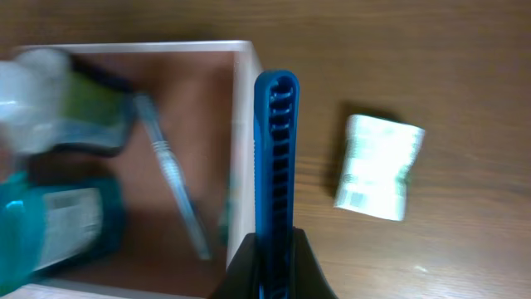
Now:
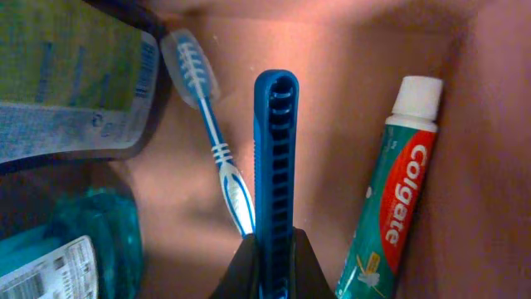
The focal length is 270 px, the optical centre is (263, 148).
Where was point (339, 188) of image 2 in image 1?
[223, 161]
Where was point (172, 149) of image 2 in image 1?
[138, 150]
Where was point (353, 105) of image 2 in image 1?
[226, 120]
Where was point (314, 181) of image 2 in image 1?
[210, 159]
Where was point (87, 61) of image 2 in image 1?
[98, 105]
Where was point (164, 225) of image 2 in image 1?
[134, 193]
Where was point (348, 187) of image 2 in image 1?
[227, 161]
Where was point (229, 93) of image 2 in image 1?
[167, 119]
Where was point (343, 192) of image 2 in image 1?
[225, 163]
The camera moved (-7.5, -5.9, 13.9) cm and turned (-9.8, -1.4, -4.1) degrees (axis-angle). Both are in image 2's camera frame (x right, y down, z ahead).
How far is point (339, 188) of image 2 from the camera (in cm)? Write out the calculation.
In image 1: (223, 161)
Lens distortion: small
Without the rotation = (223, 161) rotated by (9.8, 1.4, 4.1) degrees = (230, 112)
Shift in x = 230 - 339 = -109 px
Pixels from centre = 230 - 263 = -33 px
Depth = (focal length * move right - pixels from centre * move ahead) / shift = (270 * (-7.5) - (-33) * 13.9) / (-109) = (-2025 - (-458.7)) / (-109) = -1566.3 / (-109) = 14.4 cm
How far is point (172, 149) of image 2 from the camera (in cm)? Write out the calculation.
In image 1: (138, 150)
Lens distortion: small
Without the rotation = (138, 150) rotated by (9.8, 1.4, 4.1) degrees = (146, 95)
Shift in y = 95 - 149 = -54 px
Pixels from centre = 95 - 148 = -53 px
Depth = (focal length * move down - pixels from centre * move ahead) / shift = (270 * (-5.9) - (-53) * 13.9) / (-54) = (-1593 - (-736.7)) / (-54) = -856.3 / (-54) = 15.9 cm
